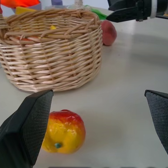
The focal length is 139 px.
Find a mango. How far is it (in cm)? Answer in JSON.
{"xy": [63, 131], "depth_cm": 14.1}
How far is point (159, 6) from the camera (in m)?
0.30
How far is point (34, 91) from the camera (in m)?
0.23
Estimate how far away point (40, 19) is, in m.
0.33
